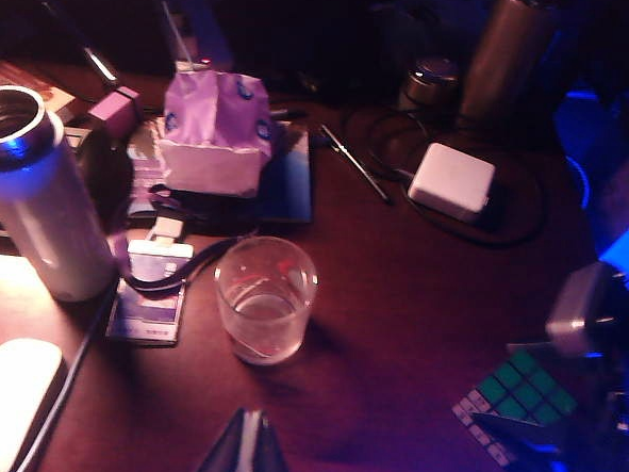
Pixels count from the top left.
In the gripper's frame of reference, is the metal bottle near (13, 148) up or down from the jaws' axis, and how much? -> down by 0.026 m
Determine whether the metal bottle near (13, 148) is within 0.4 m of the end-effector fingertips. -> yes
